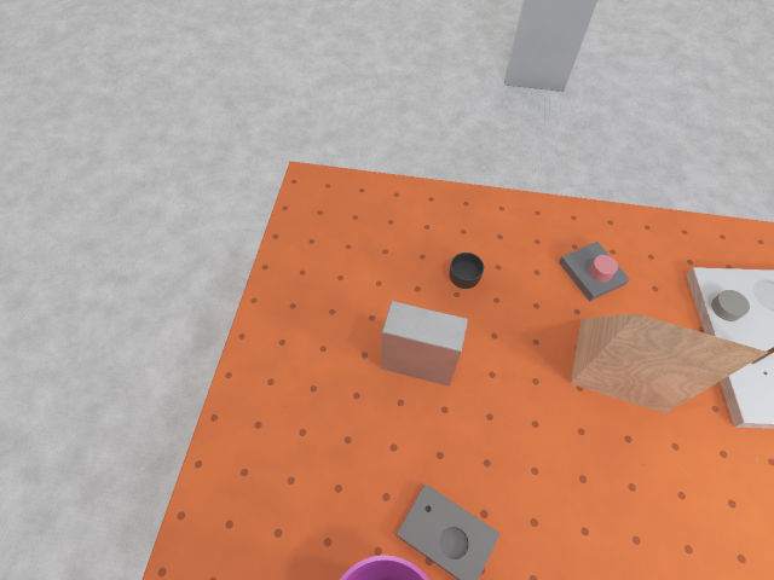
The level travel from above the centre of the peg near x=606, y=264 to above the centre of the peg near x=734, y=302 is 139 millimetres.
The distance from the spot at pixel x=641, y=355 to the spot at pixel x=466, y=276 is 213 millimetres.
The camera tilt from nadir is 30°.
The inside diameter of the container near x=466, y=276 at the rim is 36 millimetres.
